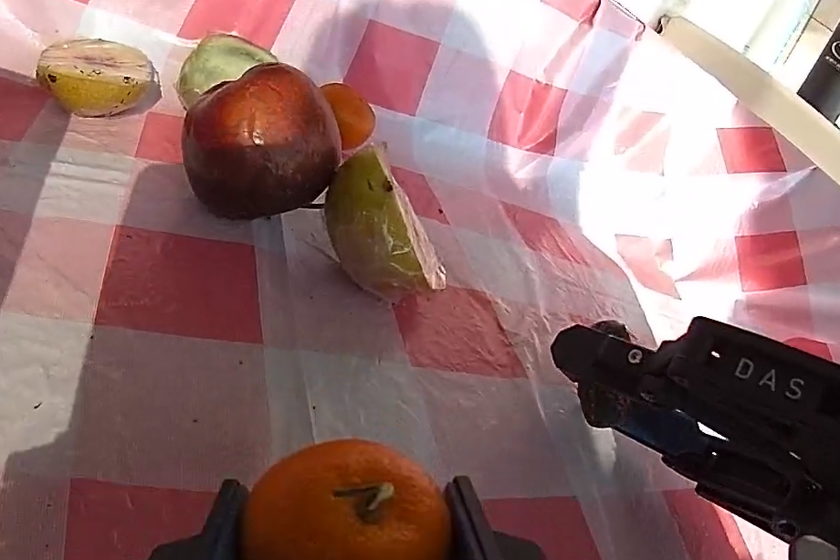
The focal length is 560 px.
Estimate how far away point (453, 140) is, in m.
0.366
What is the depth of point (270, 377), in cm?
17.9
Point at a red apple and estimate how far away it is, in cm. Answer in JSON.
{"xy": [261, 140], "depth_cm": 18.8}
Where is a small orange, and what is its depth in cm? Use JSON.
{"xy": [352, 114], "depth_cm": 30.0}
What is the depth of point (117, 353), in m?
0.162
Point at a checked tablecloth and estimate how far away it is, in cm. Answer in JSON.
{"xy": [188, 304], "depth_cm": 18.7}
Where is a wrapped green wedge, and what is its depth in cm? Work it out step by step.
Location: (380, 231)
Opposite edges: (340, 164), (406, 294)
Size in pixels = sqrt((406 - 340)**2 + (294 - 164)**2) = 146 px
Physical size ~ 5.5 cm
Depth = focal length * physical size / size in pixels = 560 * 5.5 / 146 = 21.1 cm
